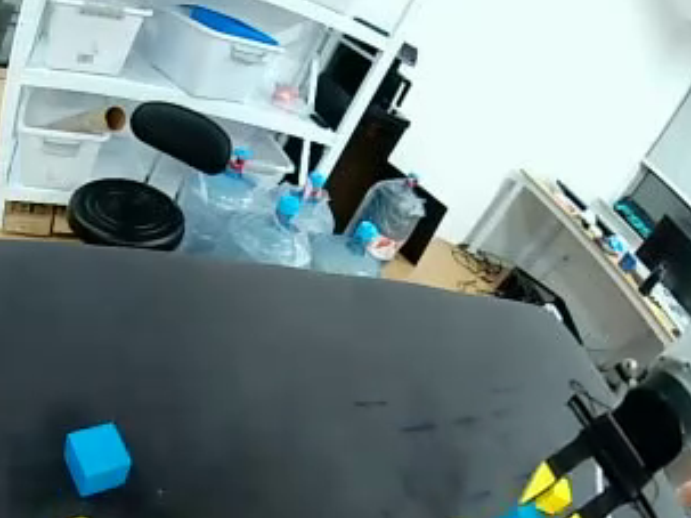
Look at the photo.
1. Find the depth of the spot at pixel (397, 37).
60.7 in
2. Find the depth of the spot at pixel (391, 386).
18.2 in
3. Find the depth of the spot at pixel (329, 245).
59.8 in
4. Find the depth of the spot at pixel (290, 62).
75.7 in
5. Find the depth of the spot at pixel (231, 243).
52.3 in
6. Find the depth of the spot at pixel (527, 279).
117.2 in
